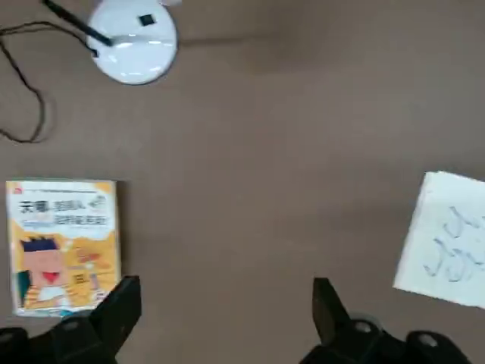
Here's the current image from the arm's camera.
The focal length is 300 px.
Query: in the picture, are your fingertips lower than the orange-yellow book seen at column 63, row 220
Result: yes
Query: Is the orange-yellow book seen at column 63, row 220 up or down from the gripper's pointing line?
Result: down
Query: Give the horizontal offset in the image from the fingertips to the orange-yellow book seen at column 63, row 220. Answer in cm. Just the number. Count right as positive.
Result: -29.6
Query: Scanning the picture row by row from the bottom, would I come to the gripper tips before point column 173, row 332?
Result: no
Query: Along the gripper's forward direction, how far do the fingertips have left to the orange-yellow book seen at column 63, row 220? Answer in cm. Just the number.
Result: 31.8
